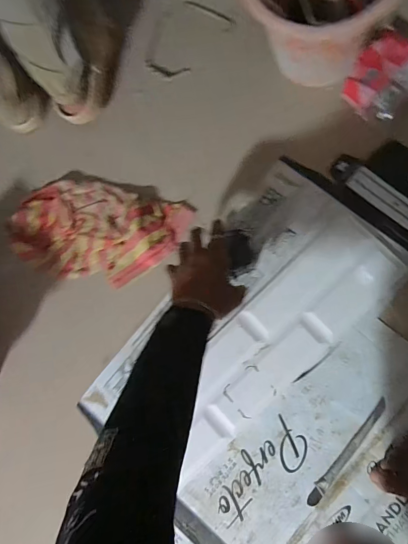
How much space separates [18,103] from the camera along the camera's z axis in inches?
29.03

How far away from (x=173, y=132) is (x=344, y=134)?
0.313 m

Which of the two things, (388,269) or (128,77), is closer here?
(388,269)

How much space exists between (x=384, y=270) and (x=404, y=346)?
0.129 metres

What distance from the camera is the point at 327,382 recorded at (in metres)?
0.524

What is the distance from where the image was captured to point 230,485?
52.4cm

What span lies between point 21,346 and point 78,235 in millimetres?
227

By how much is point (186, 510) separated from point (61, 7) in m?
0.804

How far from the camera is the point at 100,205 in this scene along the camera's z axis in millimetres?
693

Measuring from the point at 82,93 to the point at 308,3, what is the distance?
40.1 centimetres

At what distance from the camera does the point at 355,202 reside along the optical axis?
0.578 metres

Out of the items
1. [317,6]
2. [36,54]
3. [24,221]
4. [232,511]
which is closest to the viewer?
[232,511]

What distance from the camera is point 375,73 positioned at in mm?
577

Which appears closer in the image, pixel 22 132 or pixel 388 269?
pixel 388 269

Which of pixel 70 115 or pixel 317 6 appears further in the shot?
pixel 70 115

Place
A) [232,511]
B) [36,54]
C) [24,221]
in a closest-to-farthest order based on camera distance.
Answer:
[232,511] < [36,54] < [24,221]

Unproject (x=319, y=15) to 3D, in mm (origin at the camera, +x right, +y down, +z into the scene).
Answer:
(187, -392, 568)

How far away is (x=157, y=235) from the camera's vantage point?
641 mm

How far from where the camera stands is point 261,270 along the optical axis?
592mm

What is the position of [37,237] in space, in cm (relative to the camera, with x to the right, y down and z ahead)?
(-29.8, -5.5, 70.6)

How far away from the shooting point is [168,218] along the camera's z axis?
25.60 inches

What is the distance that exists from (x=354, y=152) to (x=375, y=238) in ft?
0.512

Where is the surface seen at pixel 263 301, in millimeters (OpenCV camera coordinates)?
(107, 54, 576)
